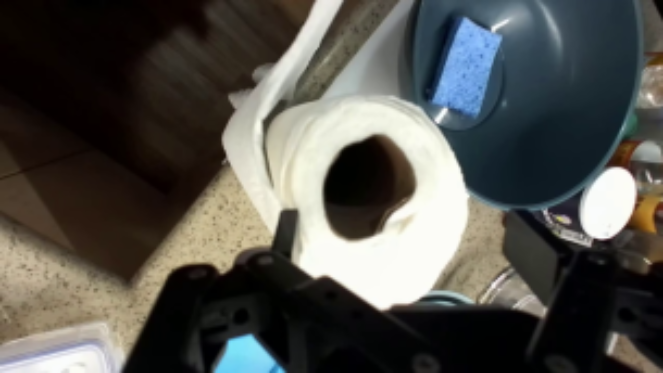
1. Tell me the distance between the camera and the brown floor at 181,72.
Around 1.130 metres.
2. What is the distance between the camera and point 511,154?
The camera is 0.474 metres from point 511,154.
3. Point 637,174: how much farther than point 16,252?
Point 637,174 is 0.090 metres farther back.
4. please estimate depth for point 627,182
0.441 metres.
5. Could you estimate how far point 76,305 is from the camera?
Maybe 0.384 metres.
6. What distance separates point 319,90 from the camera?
It's about 0.435 metres away.
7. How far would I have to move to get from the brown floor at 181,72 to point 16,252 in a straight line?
Estimated: 0.883 metres.
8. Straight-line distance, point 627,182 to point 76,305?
approx 0.615 metres
